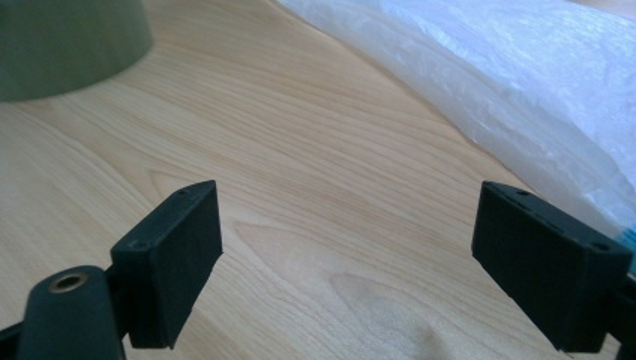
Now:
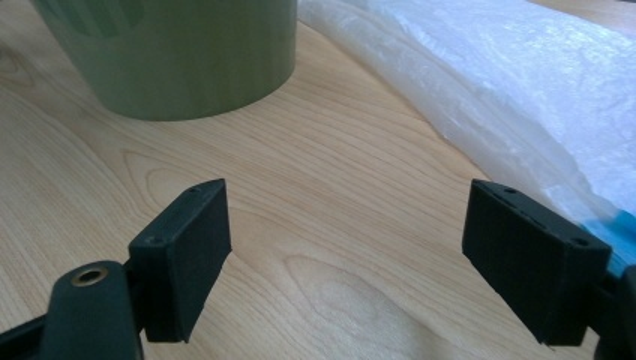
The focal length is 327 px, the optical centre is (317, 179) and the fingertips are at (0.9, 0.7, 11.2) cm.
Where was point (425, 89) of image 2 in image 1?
[449, 92]
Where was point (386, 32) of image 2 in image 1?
[402, 33]
